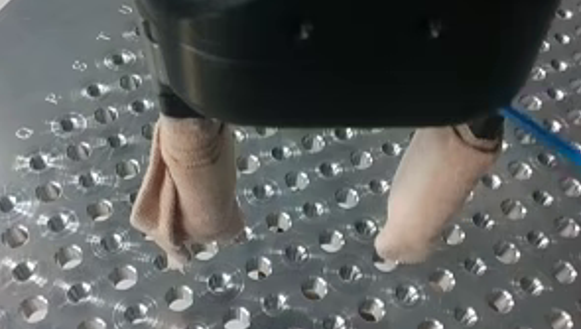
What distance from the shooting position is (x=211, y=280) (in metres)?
0.200

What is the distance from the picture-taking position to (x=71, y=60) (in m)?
0.254

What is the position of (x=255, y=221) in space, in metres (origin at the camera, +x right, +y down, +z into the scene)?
(-0.013, 0.021, 0.215)

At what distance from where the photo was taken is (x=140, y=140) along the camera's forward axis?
0.232 meters

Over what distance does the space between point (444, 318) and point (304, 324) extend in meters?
0.047

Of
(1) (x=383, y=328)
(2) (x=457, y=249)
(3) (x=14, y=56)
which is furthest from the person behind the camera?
(3) (x=14, y=56)

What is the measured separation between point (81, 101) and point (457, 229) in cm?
15.5

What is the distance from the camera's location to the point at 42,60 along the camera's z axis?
253 mm

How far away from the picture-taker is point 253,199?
0.221m

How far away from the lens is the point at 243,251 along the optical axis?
0.207 meters

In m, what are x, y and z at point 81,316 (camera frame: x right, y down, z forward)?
(-0.066, 0.048, 0.188)

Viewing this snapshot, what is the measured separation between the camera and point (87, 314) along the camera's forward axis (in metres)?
0.189

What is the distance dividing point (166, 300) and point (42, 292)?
4.0cm

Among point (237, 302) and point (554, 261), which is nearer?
point (237, 302)

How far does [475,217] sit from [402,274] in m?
0.041

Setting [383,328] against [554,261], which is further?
[554,261]

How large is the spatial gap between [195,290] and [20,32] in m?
0.146

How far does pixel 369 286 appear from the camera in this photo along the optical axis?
0.204 m

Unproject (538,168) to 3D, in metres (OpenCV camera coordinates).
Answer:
(0.100, 0.002, 0.242)

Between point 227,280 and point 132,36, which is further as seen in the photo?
point 132,36

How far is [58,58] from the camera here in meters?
0.255

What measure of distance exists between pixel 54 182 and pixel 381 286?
123 millimetres

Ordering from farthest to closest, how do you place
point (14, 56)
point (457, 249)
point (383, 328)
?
point (14, 56) → point (457, 249) → point (383, 328)
